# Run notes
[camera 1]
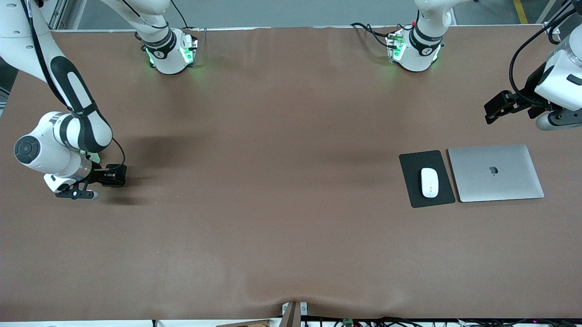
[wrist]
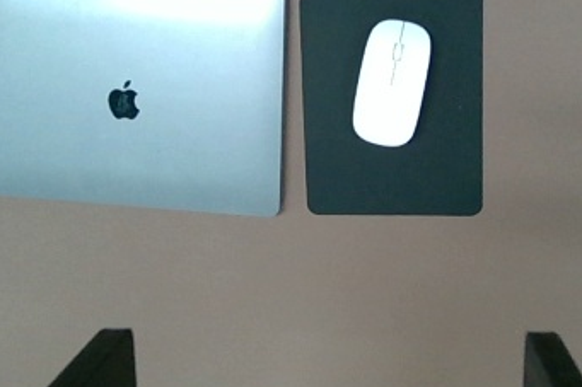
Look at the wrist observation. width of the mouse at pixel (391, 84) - 5.7 centimetres
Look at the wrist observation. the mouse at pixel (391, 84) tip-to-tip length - 11.3 centimetres
